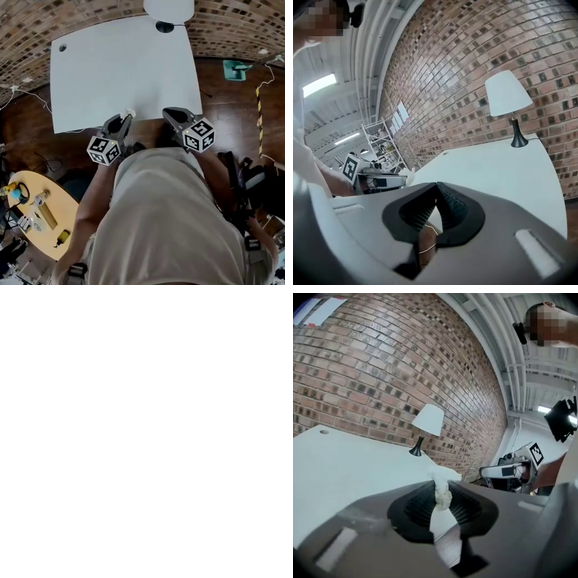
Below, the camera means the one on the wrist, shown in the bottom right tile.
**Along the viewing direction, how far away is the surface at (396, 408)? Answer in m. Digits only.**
0.550

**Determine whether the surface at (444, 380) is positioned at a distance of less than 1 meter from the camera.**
Yep.

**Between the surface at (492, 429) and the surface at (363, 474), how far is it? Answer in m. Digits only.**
2.138

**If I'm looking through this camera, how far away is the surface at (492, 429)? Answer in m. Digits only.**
1.682

